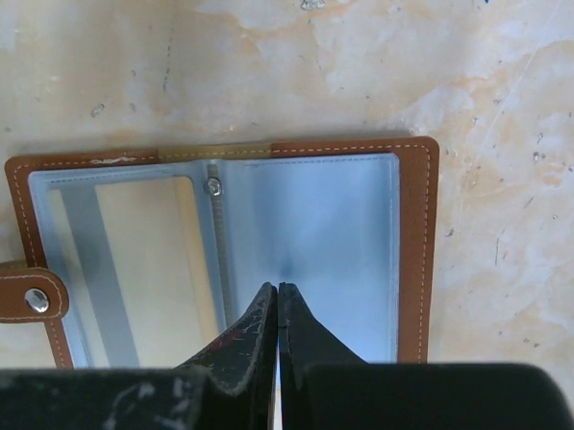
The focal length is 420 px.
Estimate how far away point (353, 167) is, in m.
0.152
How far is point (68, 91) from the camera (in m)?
0.150
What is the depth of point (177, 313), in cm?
17.0
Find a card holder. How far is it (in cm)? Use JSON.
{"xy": [162, 229], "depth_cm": 15.9}
